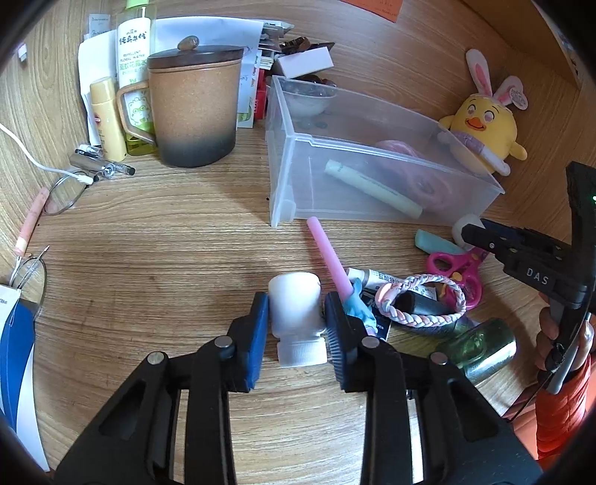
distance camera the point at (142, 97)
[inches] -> Its depth is about 6 inches.
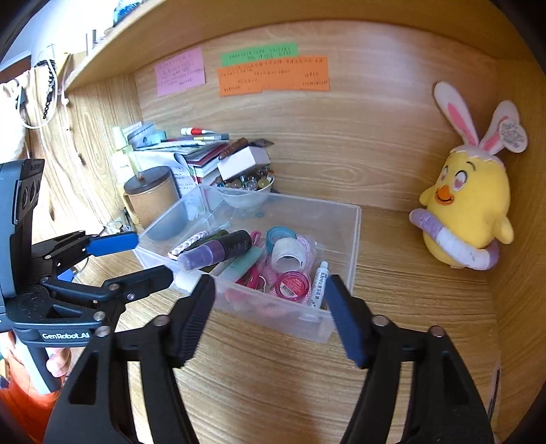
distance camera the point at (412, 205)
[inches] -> Its depth is about 13 inches.
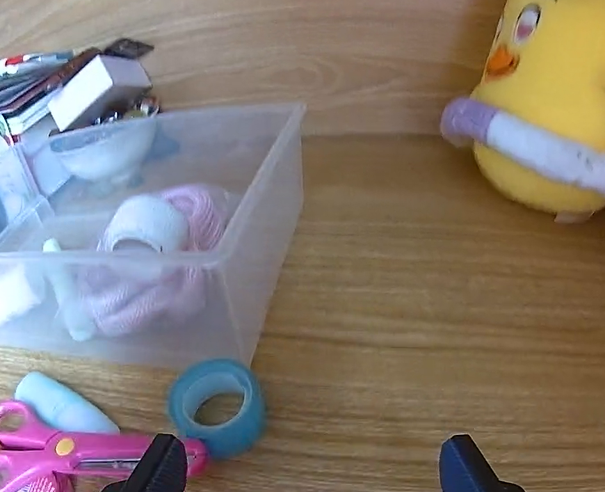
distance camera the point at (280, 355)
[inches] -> Its depth is about 8 inches.
